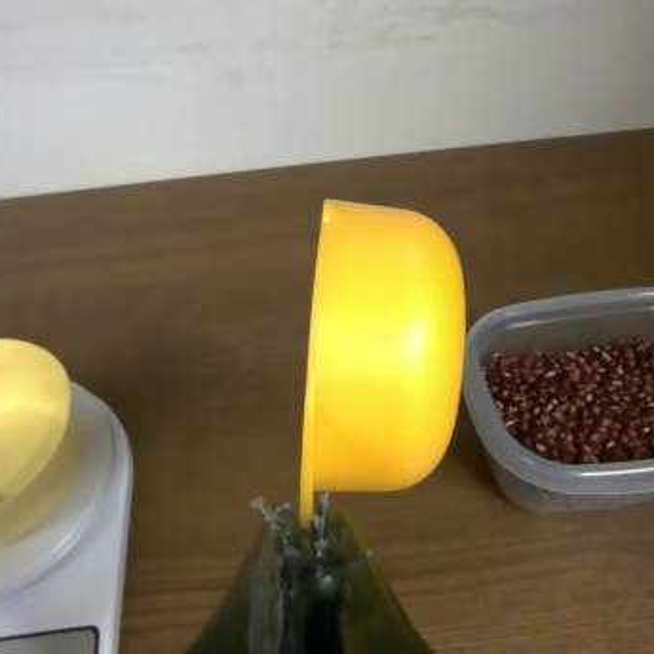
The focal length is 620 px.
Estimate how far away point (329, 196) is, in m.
0.58
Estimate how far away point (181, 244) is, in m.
0.55
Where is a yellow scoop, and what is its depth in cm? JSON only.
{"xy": [384, 360], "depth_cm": 9.4}
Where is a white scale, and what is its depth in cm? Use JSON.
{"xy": [21, 597], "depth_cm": 31.2}
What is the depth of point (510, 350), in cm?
37.1
